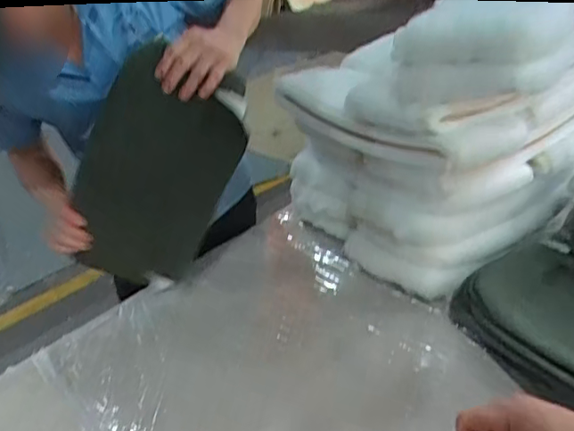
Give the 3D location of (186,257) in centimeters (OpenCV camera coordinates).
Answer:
(-20.6, 8.6, 112.6)

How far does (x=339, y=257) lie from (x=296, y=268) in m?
0.095

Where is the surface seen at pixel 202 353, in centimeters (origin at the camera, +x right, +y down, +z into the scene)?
(-14.3, 23.4, 93.0)

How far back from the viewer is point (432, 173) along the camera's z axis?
0.830 m

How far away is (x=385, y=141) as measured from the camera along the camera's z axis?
0.881 meters

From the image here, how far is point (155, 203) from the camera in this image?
1027 mm

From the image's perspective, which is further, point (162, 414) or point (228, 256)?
point (228, 256)

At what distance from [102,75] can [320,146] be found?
40.9 cm

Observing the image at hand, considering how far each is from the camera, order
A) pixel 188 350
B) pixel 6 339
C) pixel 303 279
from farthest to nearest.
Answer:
pixel 6 339 → pixel 303 279 → pixel 188 350

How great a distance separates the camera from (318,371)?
880 mm

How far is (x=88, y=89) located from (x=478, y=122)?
0.672 meters

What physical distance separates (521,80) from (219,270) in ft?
2.166

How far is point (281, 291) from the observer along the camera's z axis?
105.9cm

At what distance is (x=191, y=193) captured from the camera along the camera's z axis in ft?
3.221

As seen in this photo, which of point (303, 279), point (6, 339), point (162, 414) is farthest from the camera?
point (6, 339)

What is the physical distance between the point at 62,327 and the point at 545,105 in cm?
195.0

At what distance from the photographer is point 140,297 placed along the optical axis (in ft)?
3.617

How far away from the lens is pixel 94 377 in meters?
0.913

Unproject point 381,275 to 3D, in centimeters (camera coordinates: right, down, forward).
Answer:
(17.4, 10.9, 100.6)

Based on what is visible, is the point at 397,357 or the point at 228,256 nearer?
the point at 397,357

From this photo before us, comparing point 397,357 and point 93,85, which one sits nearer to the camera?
point 397,357

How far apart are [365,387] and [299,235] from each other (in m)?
0.483

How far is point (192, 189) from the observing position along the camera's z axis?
97.6 cm
